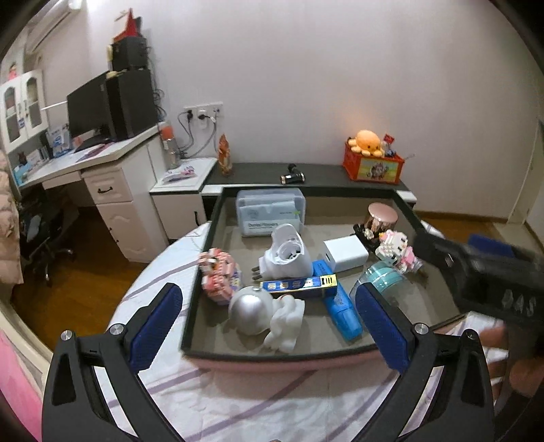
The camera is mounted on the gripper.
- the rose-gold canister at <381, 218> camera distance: 0.245 metres
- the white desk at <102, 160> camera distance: 0.702 metres
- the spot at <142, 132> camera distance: 0.919 metres
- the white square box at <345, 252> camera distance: 0.241 metres
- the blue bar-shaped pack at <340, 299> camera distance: 0.199 metres
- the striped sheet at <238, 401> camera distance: 0.135 metres
